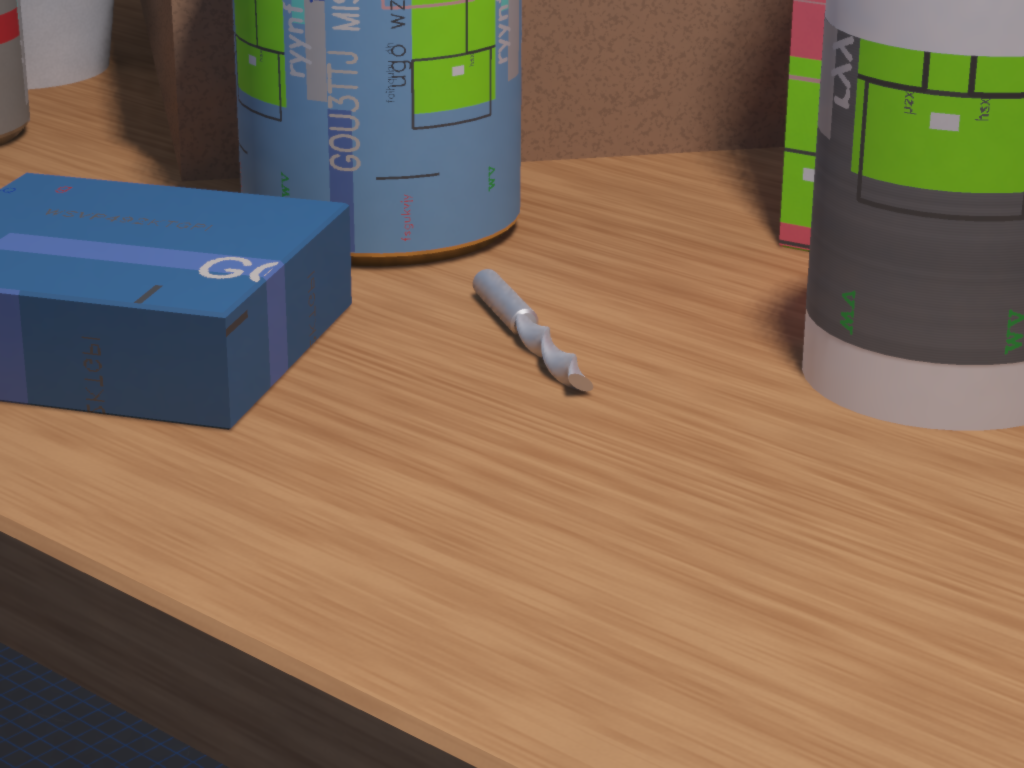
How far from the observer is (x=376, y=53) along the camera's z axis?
0.518m

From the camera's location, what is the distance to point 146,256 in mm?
471

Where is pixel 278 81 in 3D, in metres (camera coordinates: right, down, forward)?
(-0.058, -0.075, 0.529)

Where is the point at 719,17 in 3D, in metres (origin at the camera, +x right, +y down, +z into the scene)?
(0.060, -0.106, 0.622)

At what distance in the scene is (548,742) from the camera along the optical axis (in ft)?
1.120

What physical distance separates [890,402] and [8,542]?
0.604 ft

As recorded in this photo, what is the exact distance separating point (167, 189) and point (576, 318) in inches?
4.06

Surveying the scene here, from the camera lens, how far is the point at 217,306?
1.456 ft

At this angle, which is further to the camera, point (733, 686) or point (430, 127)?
point (430, 127)

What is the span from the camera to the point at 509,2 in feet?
1.756

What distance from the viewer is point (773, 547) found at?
40.3cm

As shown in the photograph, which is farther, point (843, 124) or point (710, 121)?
point (710, 121)

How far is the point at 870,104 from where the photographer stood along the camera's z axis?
436 mm

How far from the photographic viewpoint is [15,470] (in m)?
0.432

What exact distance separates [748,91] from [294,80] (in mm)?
163

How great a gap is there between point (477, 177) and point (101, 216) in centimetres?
9.8

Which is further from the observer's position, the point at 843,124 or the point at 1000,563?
the point at 843,124
